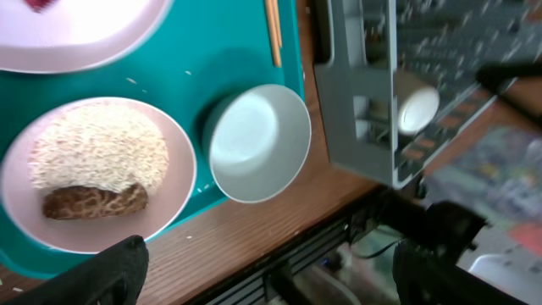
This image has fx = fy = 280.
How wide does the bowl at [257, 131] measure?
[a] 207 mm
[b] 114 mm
b
